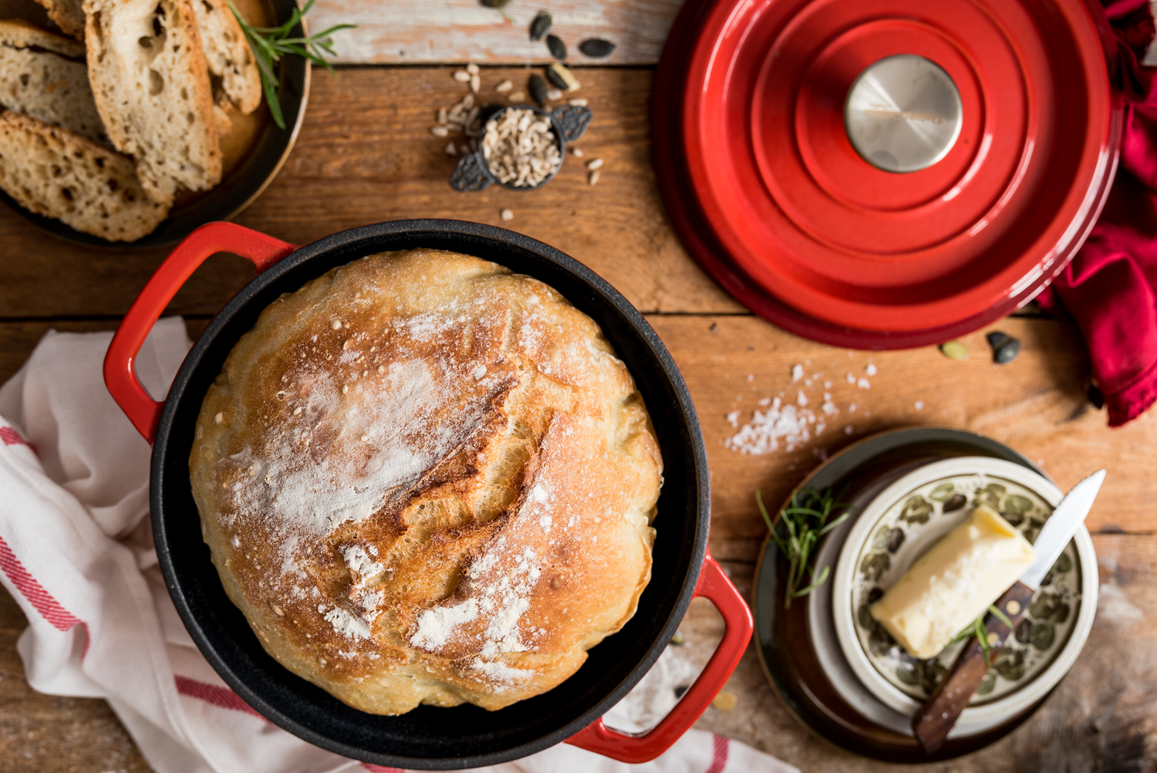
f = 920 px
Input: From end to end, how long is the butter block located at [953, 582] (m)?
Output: 0.087 m
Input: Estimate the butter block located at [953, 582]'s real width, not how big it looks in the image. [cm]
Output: 4.3 cm
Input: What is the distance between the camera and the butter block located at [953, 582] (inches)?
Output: 19.1 in
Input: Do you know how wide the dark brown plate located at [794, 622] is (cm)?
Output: 17.7 cm
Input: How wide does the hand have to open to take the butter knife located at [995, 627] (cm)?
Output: 1.6 cm
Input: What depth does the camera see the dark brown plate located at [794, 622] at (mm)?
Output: 513 mm
